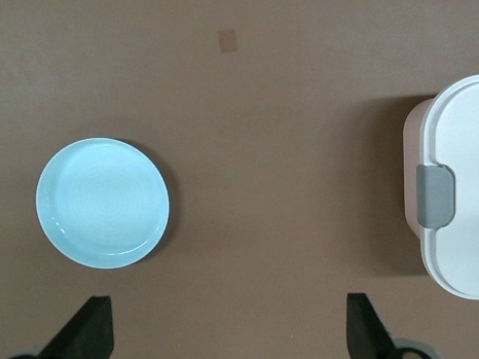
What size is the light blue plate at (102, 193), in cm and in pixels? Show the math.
True span ≈ 18.6 cm
Edge pixels: (36, 203), (169, 203)
Span in pixels = 169 − 36 = 133 px
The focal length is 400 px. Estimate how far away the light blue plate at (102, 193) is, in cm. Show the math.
Distance = focal length × true span ÷ span in pixels = 400 × 18.6 ÷ 133 = 55.9 cm
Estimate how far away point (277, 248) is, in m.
0.57
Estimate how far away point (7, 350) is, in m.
0.60
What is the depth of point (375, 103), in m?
0.54
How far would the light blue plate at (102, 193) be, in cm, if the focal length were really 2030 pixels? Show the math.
Distance = focal length × true span ÷ span in pixels = 2030 × 18.6 ÷ 133 = 283.9 cm
